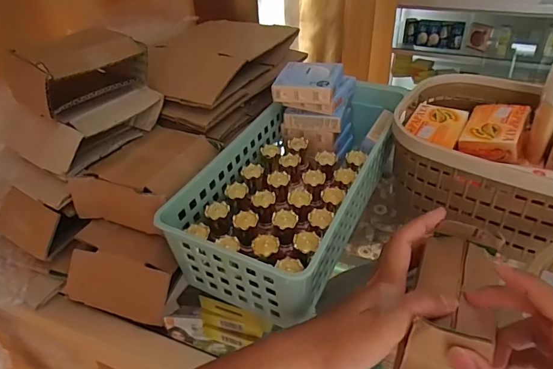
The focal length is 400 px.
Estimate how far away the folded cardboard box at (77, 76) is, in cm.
41.2
